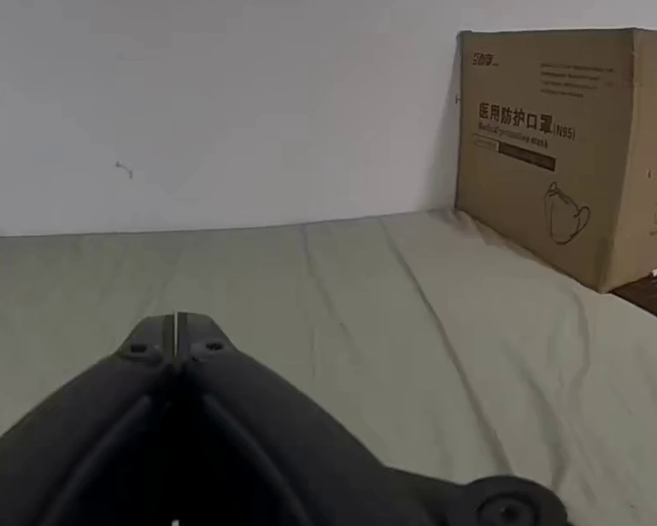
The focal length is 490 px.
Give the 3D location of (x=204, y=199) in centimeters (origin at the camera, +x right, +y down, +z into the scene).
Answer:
(-30.7, -15.6, 118.2)

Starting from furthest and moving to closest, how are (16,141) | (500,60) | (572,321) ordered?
(500,60) → (16,141) → (572,321)

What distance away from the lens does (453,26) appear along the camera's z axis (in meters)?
1.225

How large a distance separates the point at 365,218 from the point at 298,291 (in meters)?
0.457

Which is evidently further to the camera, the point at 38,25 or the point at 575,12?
the point at 575,12

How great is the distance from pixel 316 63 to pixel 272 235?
438 millimetres

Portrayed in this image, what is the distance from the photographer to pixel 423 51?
1225 millimetres

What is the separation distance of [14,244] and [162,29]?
0.644m

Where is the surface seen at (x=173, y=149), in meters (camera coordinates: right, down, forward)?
(-0.372, -0.271, 1.105)

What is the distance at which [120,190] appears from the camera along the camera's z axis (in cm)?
110.3

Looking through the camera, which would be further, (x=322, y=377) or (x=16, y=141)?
(x=16, y=141)

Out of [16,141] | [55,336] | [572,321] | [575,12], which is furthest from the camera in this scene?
[575,12]

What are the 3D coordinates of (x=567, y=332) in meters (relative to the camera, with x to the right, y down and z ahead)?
(0.410, 0.138, 0.795)

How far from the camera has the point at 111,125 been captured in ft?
3.384

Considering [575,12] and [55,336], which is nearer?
[55,336]

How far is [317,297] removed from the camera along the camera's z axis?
907 mm

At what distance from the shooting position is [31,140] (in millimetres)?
978

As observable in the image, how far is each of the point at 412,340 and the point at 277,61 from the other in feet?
2.390

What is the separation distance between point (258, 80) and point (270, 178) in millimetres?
249

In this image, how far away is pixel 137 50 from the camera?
3.219 ft

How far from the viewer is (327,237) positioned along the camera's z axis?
1.174 metres

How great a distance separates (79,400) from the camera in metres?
0.079

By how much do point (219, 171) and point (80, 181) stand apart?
34.8 cm
